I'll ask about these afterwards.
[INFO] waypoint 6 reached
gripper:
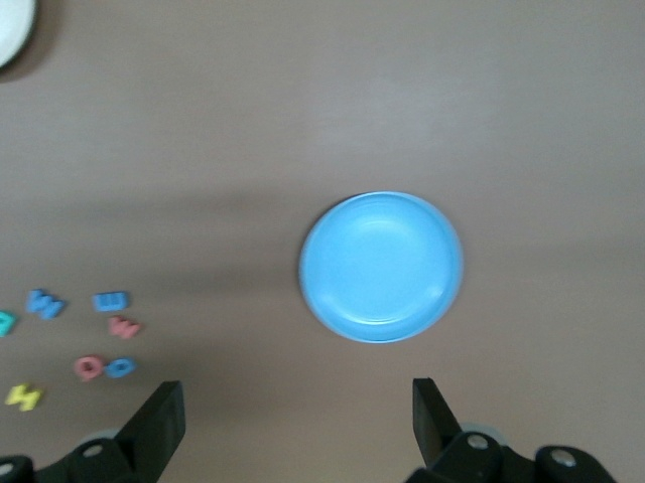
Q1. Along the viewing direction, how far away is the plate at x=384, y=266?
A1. roughly 505 mm

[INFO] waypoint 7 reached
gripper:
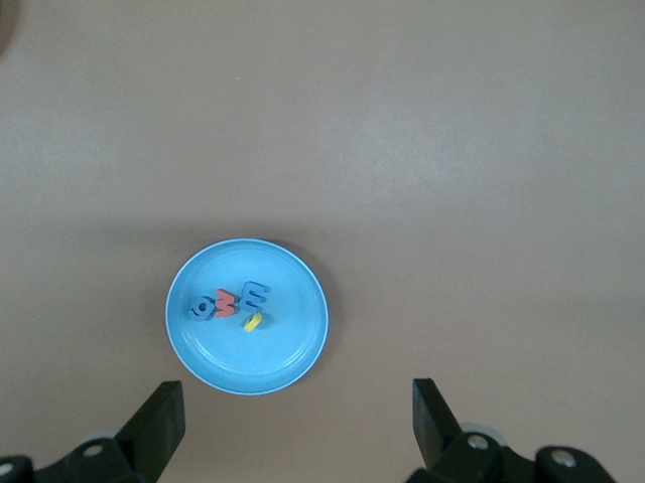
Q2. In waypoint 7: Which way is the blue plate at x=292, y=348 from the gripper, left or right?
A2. left

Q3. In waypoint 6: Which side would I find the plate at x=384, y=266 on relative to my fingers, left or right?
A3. right

